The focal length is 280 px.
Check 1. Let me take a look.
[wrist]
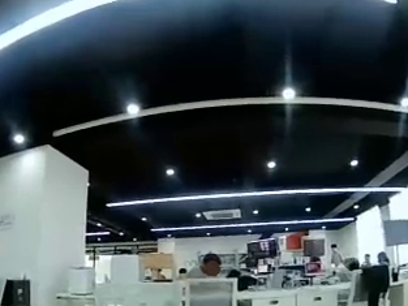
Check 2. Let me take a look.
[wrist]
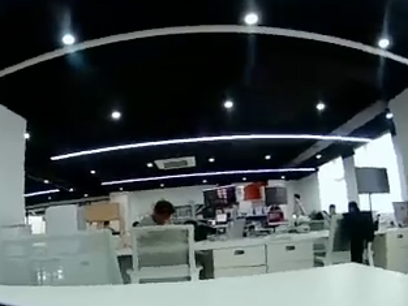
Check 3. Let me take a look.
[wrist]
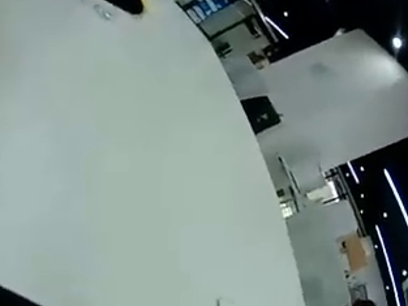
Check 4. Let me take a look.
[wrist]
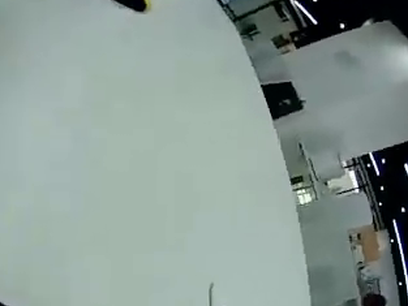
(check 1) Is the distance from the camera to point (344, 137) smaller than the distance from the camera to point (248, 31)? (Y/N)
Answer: N
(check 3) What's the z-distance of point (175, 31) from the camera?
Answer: 0.83 m
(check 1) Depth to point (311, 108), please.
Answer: 3.45 m
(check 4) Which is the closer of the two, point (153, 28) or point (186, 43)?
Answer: point (153, 28)
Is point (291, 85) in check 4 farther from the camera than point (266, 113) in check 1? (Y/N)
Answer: N
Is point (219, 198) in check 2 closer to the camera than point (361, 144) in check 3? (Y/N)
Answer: N
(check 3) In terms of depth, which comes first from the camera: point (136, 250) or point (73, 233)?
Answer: point (73, 233)
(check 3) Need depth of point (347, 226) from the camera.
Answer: 1.99 m
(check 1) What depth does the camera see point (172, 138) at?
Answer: 4.01 m
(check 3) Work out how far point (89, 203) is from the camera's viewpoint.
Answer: 0.17 m
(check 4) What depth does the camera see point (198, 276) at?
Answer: 0.27 m
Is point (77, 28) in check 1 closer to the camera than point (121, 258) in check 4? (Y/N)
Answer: N
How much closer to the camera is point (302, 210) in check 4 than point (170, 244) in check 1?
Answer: 4.41 m
